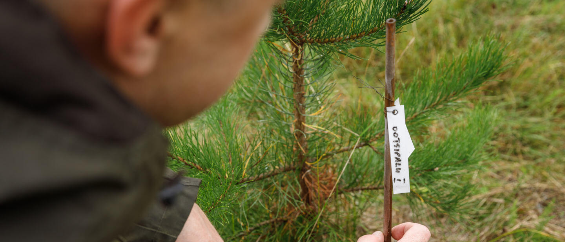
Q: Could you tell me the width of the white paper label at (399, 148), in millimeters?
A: 18 millimeters
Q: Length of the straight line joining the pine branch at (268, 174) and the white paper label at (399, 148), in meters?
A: 0.194 meters
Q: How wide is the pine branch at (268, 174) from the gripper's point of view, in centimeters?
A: 0.6 centimeters
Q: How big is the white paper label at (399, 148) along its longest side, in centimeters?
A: 7.3 centimeters
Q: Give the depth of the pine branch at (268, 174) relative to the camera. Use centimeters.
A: 60.4 centimeters
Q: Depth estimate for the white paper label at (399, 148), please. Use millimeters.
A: 445 millimeters
